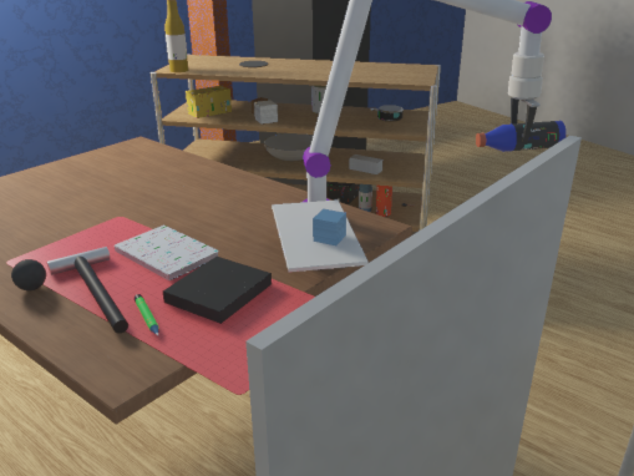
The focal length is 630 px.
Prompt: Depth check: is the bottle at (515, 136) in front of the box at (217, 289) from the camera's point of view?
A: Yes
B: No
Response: B

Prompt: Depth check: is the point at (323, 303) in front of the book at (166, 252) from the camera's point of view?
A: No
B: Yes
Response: B

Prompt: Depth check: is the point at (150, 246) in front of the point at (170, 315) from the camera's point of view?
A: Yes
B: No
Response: B

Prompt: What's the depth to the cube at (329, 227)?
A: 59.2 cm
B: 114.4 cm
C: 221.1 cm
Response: B

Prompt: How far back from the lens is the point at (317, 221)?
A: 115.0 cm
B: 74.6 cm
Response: A

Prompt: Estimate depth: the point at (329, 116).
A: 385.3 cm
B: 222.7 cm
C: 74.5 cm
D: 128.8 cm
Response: D

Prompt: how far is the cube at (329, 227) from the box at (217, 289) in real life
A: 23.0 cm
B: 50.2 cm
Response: A

